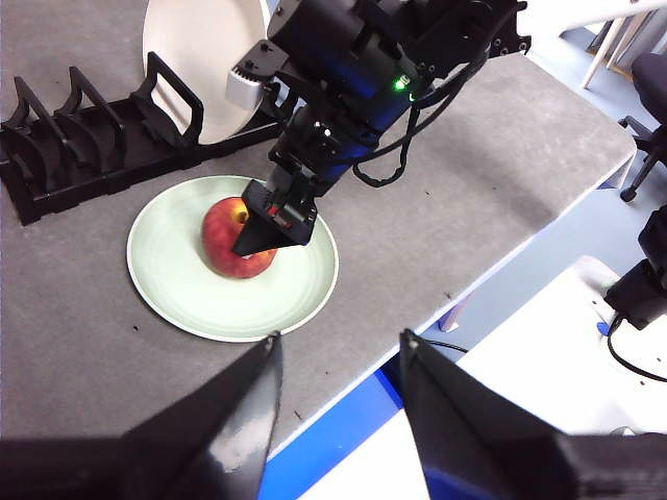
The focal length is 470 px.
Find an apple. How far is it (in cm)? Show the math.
Position in the image: (225, 218)
Opposite edges: (210, 208), (255, 275)
Apparent size = sqrt((255 - 210)^2 + (275 - 208)^2) = 81 px
Real size ≈ 7.5 cm
Depth = focal length * real size / apparent size = 470 * 7.5 / 81 = 43.5 cm
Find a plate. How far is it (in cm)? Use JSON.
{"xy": [212, 306], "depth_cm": 43.7}
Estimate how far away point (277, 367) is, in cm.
12.0
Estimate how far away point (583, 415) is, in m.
0.48
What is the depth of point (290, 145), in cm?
36.7
